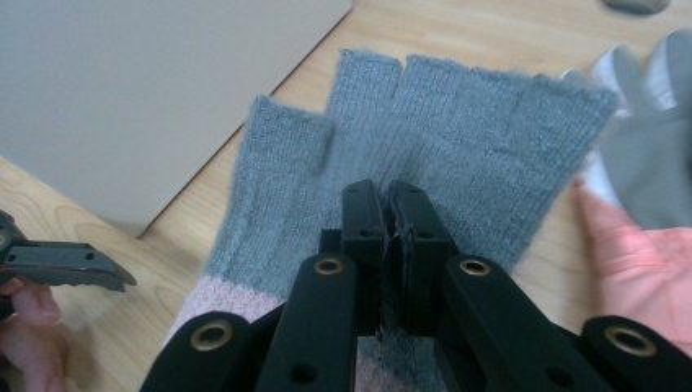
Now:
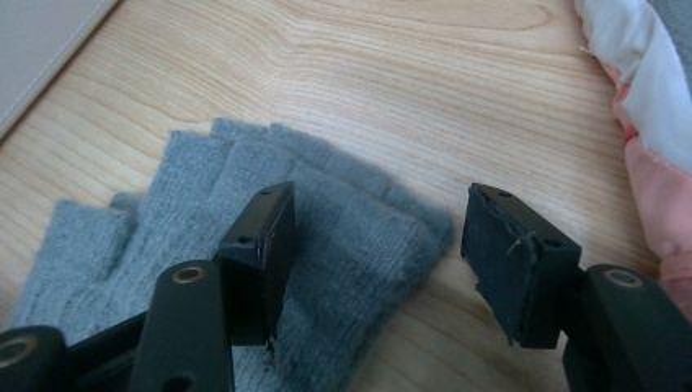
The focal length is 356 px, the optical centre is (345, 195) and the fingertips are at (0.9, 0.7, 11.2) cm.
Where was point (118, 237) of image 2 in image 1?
[324, 217]
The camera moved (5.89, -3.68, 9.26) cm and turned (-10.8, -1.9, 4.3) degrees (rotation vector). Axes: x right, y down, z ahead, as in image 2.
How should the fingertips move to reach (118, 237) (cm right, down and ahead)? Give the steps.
Match in image 1: (324, 217)
Lens distortion: small
Corrected for the turn = (324, 217) rotated by (10.8, 1.9, -4.3) degrees = (335, 151)
Disparity in x = 335 - 118 = 217 px
Pixels from centre = 335 - 345 = -10 px
Depth = (focal length · move right - pixels from centre · move ahead) / disparity = (356 · 5.89 - (-10) · 9.26) / 217 = (2096.84 - (-92.6)) / 217 = 2189.44 / 217 = 10.1 cm
Right of the camera = (x - centre x) · depth / focal length = (118 - 345) · 10.1 / 356 = -6.4 cm
Down from the camera = (y - centre y) · depth / focal length = (237 - 195) · 10.1 / 356 = 1.2 cm
From the fingertips = (right, down, depth) - fingertips = (-6.4, 1.2, 10.1) - (0.9, 0.7, 11.2) = (-7.3, 0.5, -1.1) cm
Between the fingers? no
